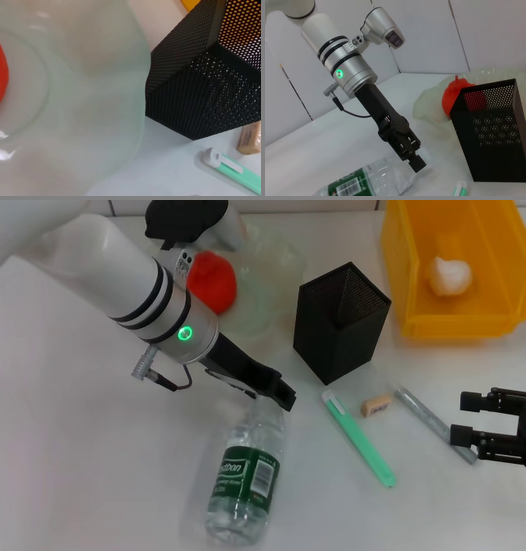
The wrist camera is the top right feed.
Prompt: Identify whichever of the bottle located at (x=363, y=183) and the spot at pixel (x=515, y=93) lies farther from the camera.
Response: The bottle located at (x=363, y=183).

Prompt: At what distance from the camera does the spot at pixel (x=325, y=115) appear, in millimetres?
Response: 912 mm.

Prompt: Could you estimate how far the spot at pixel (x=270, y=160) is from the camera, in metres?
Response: 0.705 m.

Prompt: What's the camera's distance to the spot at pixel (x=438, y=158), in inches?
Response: 16.5 in.

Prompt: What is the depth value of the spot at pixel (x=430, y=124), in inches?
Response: 21.0 in.

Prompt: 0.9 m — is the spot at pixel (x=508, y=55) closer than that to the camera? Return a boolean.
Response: True

